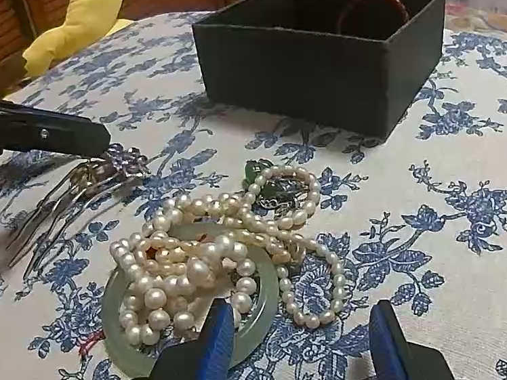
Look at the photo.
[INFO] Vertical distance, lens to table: 130 millimeters
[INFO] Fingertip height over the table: 15 millimeters
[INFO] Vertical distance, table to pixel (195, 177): 0 millimeters
